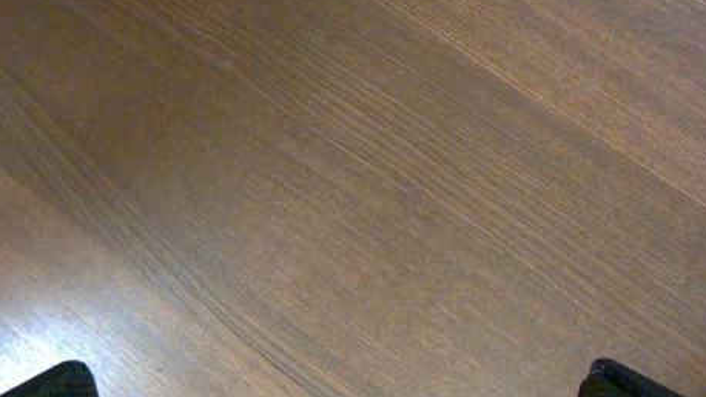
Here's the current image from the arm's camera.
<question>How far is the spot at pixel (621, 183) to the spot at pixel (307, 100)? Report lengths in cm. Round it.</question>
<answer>23</answer>
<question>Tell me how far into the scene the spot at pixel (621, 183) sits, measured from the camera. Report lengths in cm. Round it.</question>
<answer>35</answer>
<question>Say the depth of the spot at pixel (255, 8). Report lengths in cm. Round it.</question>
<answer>40</answer>
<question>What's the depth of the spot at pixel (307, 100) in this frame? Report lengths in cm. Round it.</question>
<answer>38</answer>
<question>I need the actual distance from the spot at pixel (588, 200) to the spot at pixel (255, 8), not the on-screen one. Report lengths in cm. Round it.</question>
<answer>29</answer>
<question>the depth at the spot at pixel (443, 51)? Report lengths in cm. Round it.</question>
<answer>37</answer>
